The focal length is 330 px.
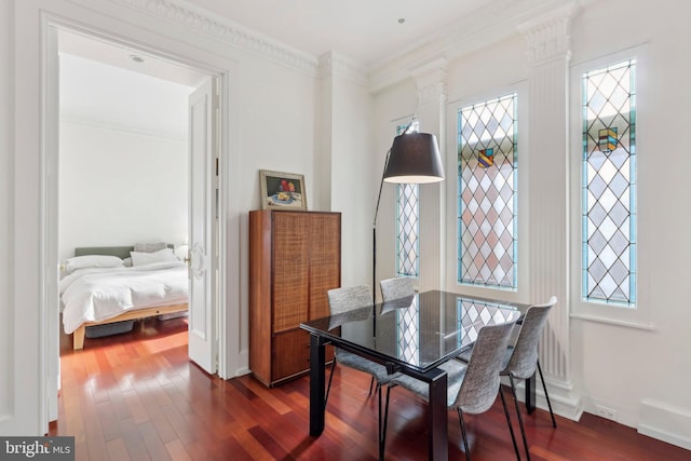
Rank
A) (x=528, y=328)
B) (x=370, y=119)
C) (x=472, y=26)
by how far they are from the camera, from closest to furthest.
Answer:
1. (x=528, y=328)
2. (x=472, y=26)
3. (x=370, y=119)

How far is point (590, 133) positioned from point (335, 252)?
220cm

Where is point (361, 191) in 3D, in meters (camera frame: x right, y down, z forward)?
(0.18, -0.44, 3.74)

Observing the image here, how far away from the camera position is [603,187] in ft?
7.39

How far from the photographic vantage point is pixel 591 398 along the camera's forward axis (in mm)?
2273

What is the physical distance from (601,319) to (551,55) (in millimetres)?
1900

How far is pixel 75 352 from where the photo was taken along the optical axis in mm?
3424

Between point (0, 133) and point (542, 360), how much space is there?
384cm

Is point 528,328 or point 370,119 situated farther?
point 370,119

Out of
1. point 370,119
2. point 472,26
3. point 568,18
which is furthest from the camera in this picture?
point 370,119

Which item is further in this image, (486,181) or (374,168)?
(374,168)

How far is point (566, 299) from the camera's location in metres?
2.32

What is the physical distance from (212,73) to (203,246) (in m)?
1.52

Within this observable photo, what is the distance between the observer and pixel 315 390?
2.07 meters

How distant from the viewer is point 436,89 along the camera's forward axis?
3.11 m

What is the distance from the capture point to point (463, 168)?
118 inches

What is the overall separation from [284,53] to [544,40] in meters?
2.24

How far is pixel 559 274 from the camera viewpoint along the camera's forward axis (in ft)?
7.70

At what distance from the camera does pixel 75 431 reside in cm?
211

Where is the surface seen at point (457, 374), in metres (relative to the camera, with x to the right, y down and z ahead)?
(0.66, 0.85, 1.95)

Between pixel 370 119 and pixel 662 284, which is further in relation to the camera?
pixel 370 119

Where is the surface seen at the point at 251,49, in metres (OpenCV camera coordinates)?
(-0.87, -1.67, 3.01)

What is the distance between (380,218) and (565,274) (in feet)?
6.29
